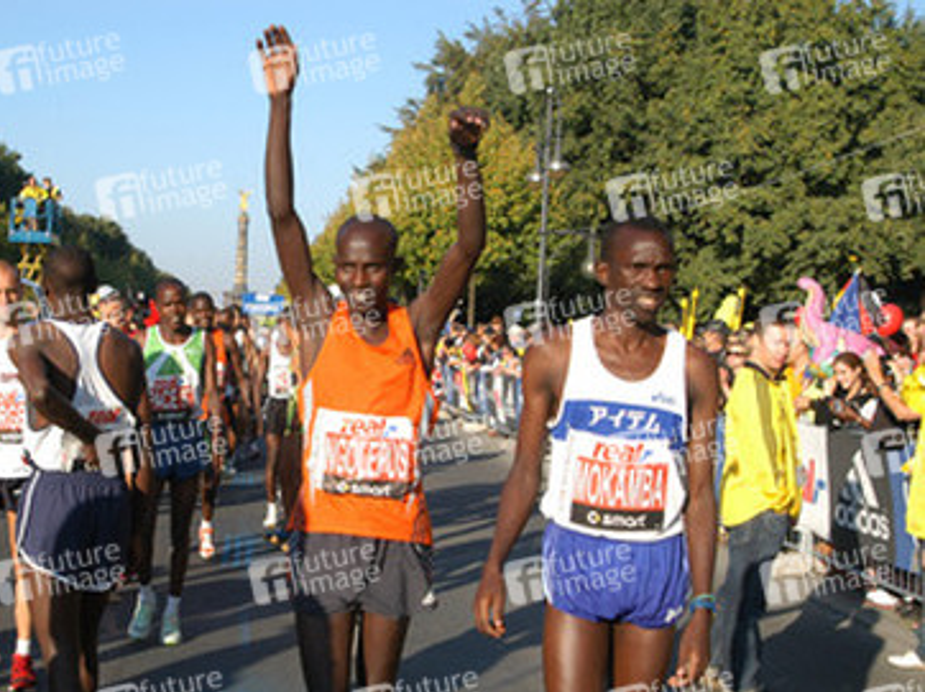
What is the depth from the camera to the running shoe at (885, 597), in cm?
945.4
